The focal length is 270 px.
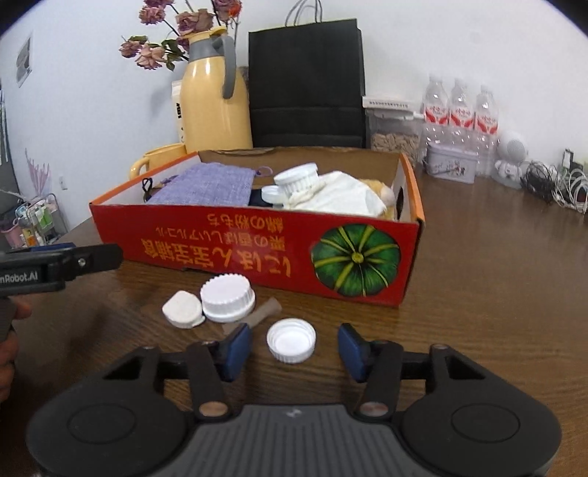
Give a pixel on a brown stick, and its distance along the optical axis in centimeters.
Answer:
(263, 312), 18.8 centimeters

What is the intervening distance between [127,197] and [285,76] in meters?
0.42

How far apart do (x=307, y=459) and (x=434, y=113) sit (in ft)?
2.10

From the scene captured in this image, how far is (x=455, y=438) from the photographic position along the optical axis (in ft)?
0.13

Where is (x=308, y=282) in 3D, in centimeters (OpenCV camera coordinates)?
(0.9, 1.3, 20.1)

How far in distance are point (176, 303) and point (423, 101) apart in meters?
0.64

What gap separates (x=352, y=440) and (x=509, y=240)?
34.9 centimetres

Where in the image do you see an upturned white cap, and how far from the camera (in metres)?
(291, 340), 0.162 metres

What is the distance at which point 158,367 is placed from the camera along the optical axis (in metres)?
0.07

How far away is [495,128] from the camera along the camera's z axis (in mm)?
431

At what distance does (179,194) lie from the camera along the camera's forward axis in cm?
23.9

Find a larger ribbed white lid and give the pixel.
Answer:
(228, 298)

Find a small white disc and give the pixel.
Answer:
(183, 309)

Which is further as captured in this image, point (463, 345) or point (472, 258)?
point (472, 258)

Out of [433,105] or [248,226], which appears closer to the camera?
[248,226]

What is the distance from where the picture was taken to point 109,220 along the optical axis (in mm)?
236

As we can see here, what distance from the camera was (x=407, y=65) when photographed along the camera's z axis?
46.8cm

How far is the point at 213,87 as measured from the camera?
409 mm

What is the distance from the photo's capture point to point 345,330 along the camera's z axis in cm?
11.8

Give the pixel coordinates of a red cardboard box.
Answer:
(228, 239)

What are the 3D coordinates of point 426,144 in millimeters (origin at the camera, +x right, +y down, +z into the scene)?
(280, -257, 492)

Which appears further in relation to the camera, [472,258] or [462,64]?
[462,64]
